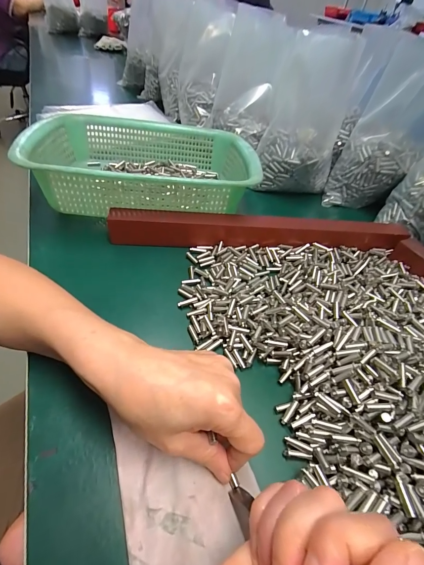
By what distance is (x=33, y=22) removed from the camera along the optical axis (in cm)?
152.1

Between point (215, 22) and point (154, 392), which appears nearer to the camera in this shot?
point (154, 392)

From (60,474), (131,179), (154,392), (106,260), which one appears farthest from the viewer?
(106,260)

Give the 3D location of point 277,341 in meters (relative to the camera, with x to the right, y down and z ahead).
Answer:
(0.061, 0.055, 0.259)

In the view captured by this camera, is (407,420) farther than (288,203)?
No

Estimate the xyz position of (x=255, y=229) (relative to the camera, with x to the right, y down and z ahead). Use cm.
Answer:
(5.6, -6.8, 35.6)

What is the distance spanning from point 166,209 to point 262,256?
0.450ft

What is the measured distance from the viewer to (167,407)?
0.536 feet

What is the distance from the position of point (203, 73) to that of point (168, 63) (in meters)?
0.142

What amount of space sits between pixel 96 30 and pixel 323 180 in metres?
1.416

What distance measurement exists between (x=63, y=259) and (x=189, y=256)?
6.12 inches

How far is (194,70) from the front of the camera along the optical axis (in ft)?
1.939

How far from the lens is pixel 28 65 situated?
5.785 feet

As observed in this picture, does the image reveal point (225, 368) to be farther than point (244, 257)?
No

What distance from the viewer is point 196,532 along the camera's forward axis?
171 mm

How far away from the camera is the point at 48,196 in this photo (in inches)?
12.88

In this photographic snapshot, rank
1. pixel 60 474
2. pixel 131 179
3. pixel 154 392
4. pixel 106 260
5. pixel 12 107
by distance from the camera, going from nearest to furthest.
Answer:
pixel 154 392, pixel 60 474, pixel 131 179, pixel 106 260, pixel 12 107

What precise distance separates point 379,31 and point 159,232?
488mm

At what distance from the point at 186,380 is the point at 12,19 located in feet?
7.709

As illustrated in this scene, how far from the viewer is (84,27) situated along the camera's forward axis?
1.239m

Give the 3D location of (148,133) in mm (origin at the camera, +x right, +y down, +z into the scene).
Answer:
(-106, -252, 467)

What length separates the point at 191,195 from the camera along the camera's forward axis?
34.0 centimetres

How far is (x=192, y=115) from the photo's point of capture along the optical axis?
588 mm
